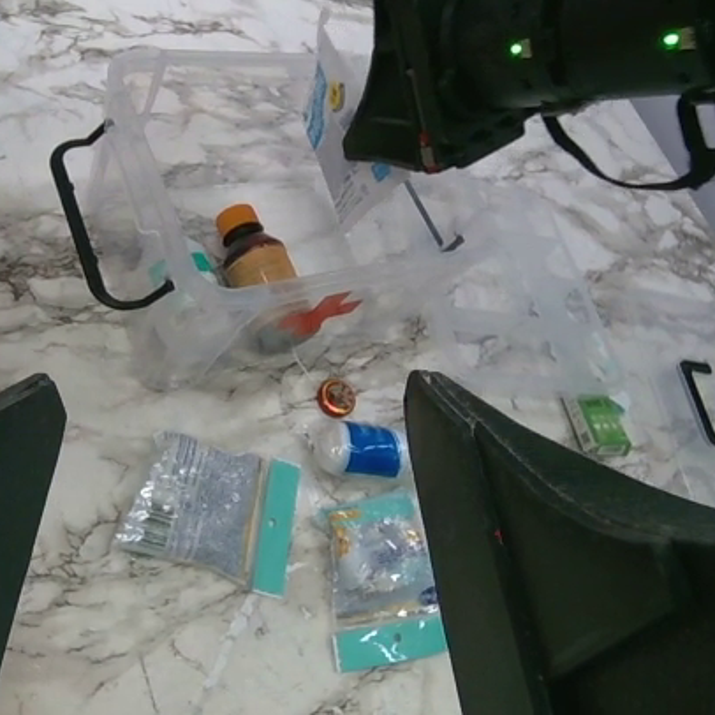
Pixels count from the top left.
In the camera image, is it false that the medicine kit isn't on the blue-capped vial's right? No
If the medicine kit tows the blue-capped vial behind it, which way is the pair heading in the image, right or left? Left
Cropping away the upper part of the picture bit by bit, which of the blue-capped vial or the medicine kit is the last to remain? The blue-capped vial
